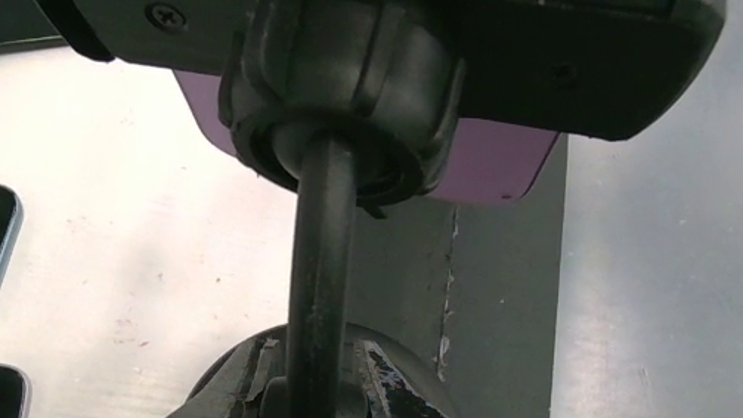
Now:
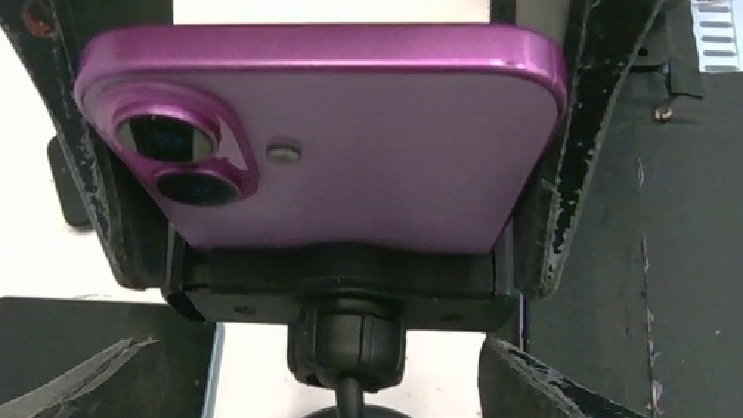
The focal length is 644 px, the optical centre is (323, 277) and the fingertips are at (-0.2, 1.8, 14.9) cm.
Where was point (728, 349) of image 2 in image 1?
[508, 317]
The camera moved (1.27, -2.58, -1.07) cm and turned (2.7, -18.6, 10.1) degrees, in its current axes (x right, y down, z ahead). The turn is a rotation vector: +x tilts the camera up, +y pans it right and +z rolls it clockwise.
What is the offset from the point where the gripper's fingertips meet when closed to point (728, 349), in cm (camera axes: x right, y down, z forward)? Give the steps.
In image 1: (508, 317)
Lens distortion: small
With the camera's turn undone = (508, 317) rotated by (-2.7, 18.6, -10.1) degrees = (776, 298)
Disparity in y = 298 − 349 = -51 px
Pixels from centre = 298 − 277 = 21 px
Depth = (focal length × move down − pixels from centre × move ahead) ÷ disparity = (644 × (-2.58) − 21 × (-1.07)) ÷ (-51) = (-1661.52 − (-22.47)) ÷ (-51) = -1639.05 ÷ (-51) = 32.1 cm
Right of the camera ≈ 20.5 cm
Down from the camera ≈ 3.6 cm
Offset = (right, down, depth) − fingertips = (20.5, 3.6, 32.1) − (-0.2, 1.8, 14.9) = (20.7, 1.8, 17.2) cm
Between the fingers? no
